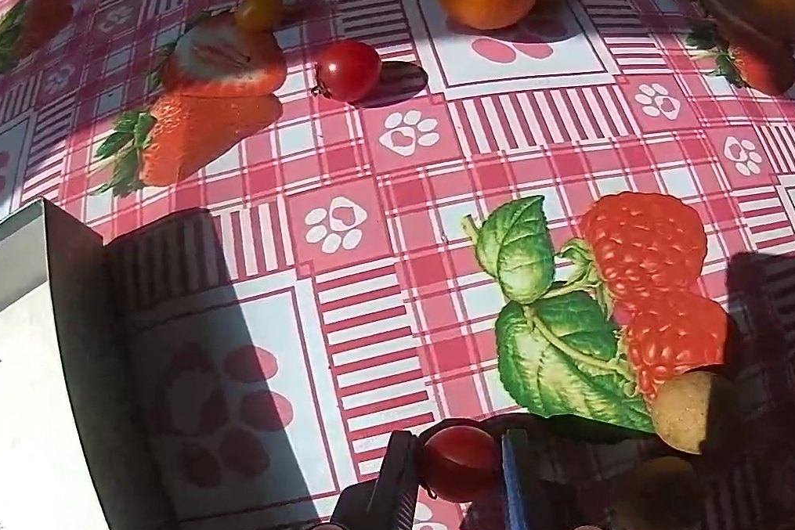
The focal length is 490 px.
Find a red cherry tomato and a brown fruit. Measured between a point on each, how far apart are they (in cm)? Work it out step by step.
Red cherry tomato: pixel (460, 459), depth ≈ 11.2 cm
Brown fruit: pixel (695, 406), depth ≈ 11.8 cm
Gap across the image ≈ 6.4 cm
Depth gap = 11.8 - 11.2 = 0.6 cm
Straight-line distance = √(gap across the image² + depth gap²) = √(6.4² + 0.6²) = 6.4 cm
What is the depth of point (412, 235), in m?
0.143
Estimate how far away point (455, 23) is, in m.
0.164
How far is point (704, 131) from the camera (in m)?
0.162
